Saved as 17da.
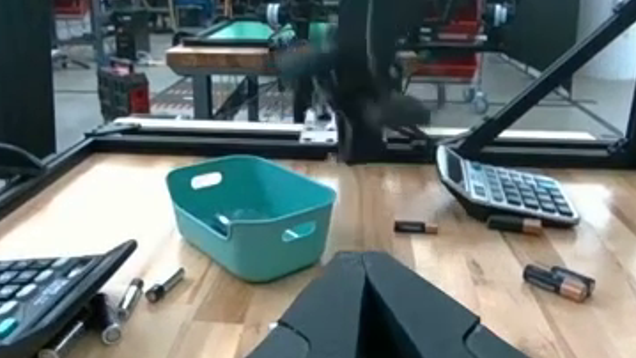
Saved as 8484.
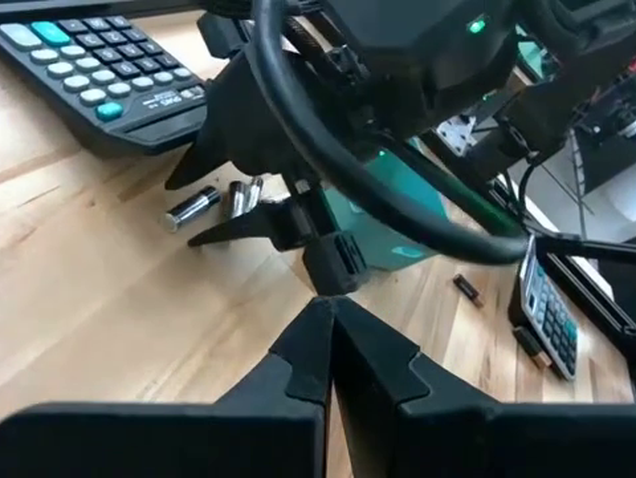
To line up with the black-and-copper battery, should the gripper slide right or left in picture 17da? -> right
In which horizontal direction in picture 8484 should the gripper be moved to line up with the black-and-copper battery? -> left
